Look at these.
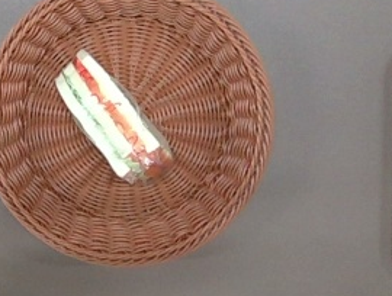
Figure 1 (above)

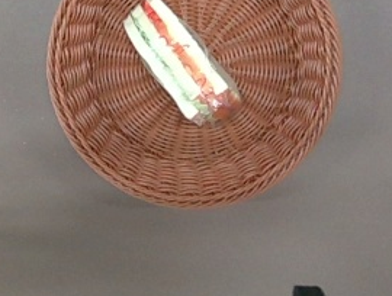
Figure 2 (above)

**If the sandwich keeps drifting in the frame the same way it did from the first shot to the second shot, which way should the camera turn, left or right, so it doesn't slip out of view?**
right

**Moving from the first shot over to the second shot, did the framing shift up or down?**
down

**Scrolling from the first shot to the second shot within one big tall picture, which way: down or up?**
down

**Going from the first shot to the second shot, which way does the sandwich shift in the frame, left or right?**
right

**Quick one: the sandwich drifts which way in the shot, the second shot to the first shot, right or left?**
left

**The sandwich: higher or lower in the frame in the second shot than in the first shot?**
higher

